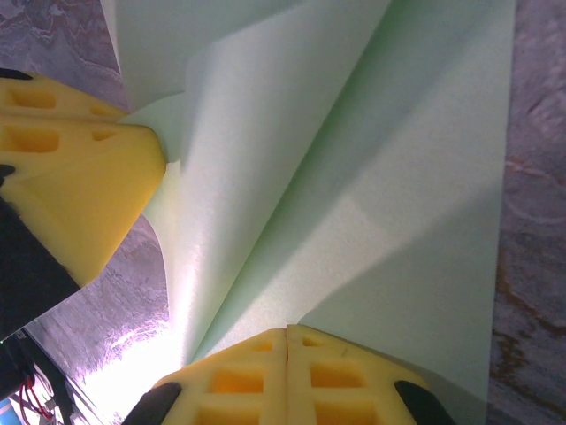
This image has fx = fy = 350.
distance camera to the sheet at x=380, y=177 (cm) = 6.4
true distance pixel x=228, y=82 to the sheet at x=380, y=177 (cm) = 4.0
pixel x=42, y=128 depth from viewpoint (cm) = 7.8
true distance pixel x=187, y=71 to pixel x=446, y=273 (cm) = 7.5
